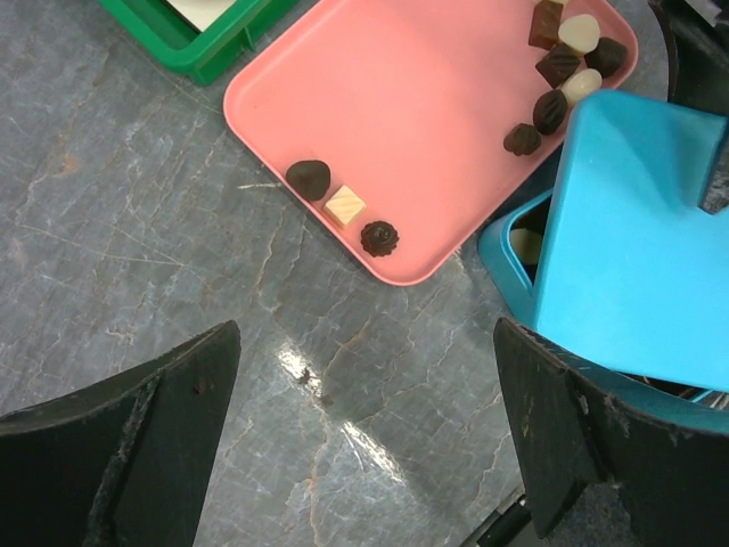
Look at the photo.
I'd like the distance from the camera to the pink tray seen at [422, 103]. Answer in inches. 14.6 inches
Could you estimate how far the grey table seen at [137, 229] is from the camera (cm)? 35.2 centimeters
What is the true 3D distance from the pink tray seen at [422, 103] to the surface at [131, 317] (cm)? 29.1 centimeters
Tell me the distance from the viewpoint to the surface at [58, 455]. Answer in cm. 6.3 centimeters
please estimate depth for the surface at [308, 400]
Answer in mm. 354 millimeters
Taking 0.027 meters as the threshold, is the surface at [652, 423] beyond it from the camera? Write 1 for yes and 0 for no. 1
